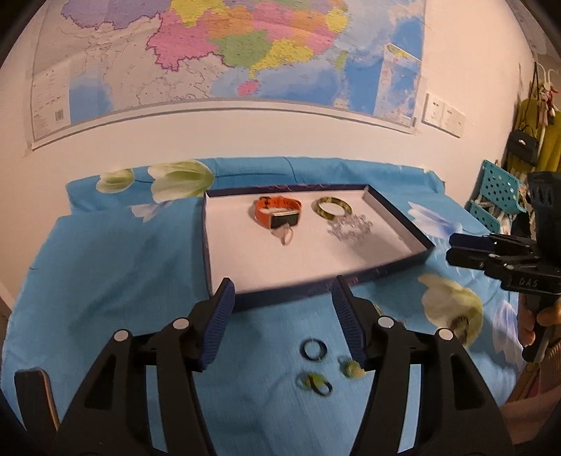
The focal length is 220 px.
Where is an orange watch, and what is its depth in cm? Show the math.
Location: (271, 220)
Opposite edges: (254, 212), (300, 212)
Apparent size = 300 − 254 = 46 px
Real size ≈ 6.2 cm
Depth = focal length × real size / apparent size = 220 × 6.2 / 46 = 29.7 cm
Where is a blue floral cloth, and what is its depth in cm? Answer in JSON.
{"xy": [114, 266], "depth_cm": 19.4}
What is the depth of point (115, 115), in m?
0.259
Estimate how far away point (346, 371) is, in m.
0.148
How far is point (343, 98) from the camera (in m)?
0.367
